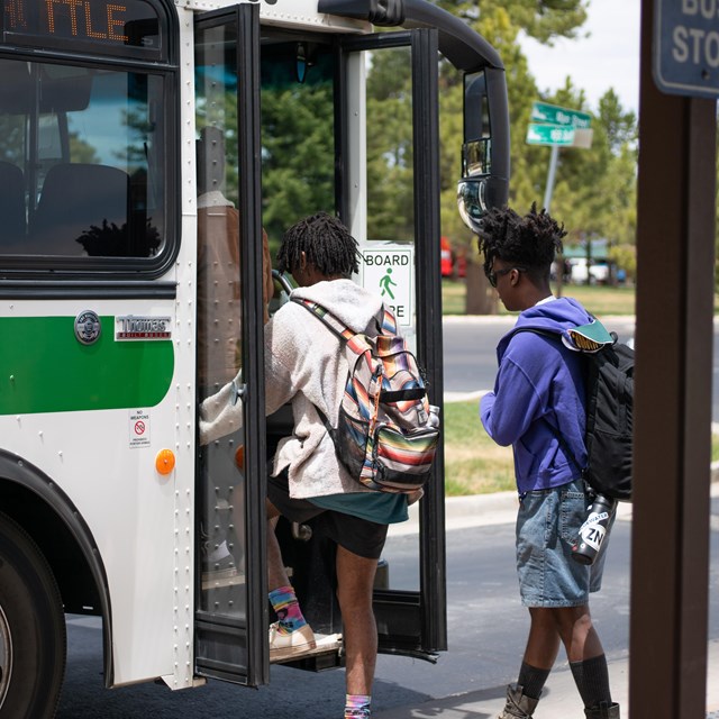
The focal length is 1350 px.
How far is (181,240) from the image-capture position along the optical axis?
15.0ft

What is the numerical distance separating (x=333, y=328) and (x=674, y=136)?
76.8 inches

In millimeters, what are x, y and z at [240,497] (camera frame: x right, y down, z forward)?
(-402, 466, 4590)

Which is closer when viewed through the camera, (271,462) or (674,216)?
(674,216)

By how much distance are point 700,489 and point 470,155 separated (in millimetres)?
3001

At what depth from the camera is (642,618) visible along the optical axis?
9.36ft

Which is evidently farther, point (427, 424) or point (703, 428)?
point (427, 424)

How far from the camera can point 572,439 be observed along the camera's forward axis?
4645 mm

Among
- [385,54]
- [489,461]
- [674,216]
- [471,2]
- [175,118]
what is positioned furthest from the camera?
[471,2]

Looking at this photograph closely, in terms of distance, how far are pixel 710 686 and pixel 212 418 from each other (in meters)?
2.85

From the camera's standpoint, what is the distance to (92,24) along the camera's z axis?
14.4 feet

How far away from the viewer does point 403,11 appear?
5.25 m

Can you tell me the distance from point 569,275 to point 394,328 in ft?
245

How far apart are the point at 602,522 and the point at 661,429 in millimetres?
1787

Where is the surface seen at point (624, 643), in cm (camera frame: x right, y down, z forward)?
(136, 146, 697)

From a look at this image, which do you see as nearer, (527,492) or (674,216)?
(674,216)

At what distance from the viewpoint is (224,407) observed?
4.62m

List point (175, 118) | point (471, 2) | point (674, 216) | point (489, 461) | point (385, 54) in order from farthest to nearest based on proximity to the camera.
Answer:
point (471, 2) → point (489, 461) → point (385, 54) → point (175, 118) → point (674, 216)

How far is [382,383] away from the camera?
181 inches

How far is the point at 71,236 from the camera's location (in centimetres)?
440

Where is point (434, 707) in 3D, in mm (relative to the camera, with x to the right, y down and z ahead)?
(313, 1457, 5676)

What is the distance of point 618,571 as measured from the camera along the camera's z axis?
8.62 m

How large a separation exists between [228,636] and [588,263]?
73.8m
